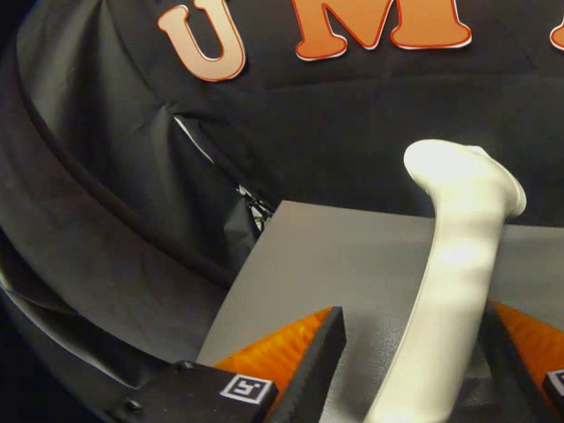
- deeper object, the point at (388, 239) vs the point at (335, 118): the point at (335, 118)
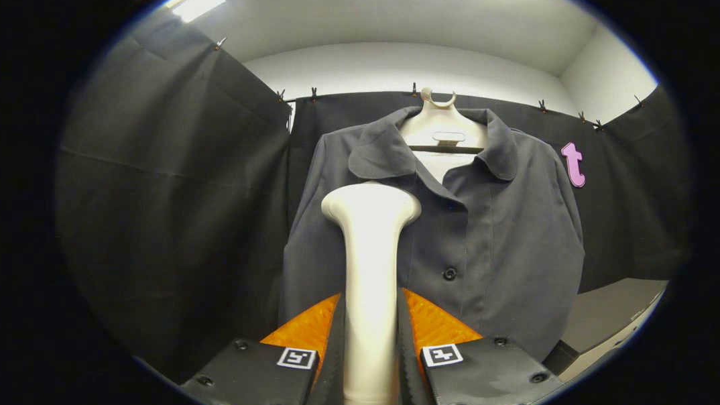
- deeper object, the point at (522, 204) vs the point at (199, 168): the point at (199, 168)
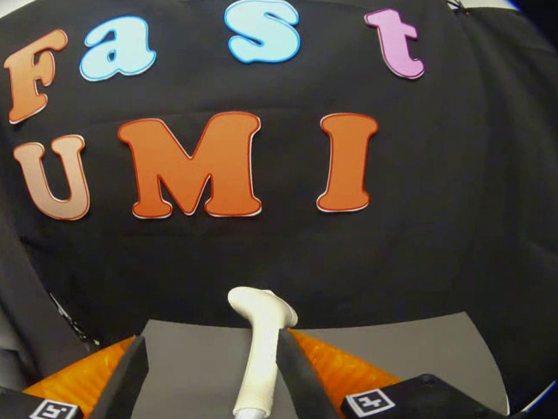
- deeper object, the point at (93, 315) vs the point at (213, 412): the point at (93, 315)
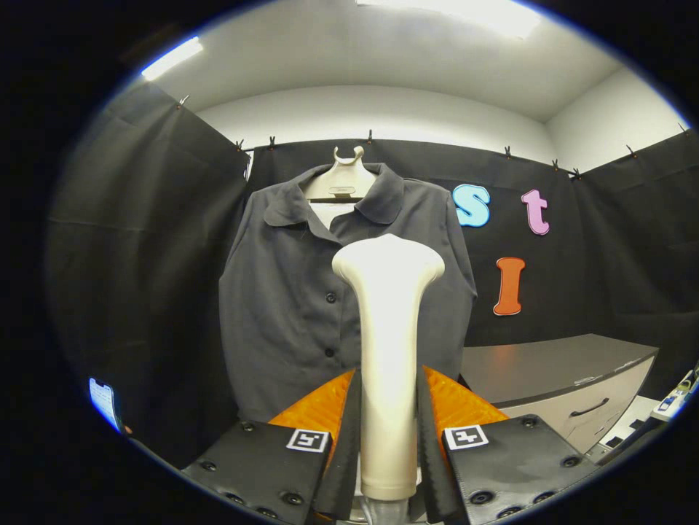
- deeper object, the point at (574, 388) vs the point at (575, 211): the point at (575, 211)
